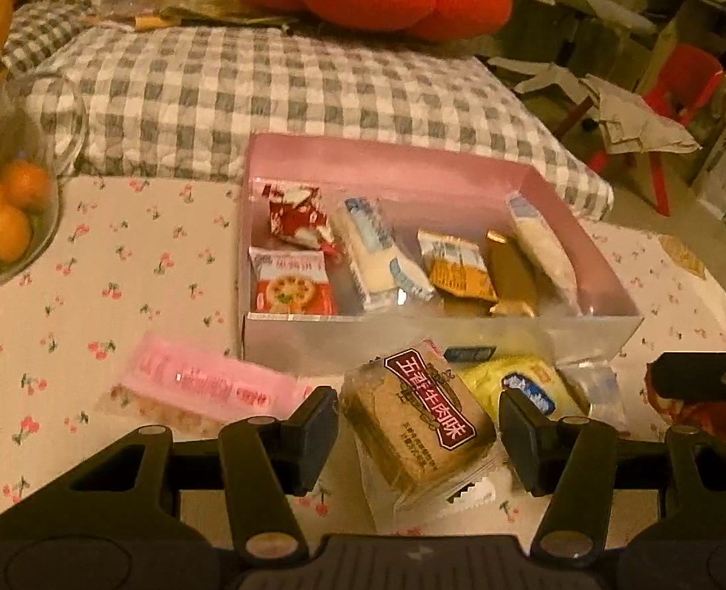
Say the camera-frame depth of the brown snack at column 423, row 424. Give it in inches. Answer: 5.5
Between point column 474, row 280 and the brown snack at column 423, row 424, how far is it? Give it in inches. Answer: 8.2
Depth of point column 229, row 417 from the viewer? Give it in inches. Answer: 8.7
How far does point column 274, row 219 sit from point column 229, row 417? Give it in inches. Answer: 6.3
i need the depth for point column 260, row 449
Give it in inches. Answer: 3.6
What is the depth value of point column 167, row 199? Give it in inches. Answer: 14.2
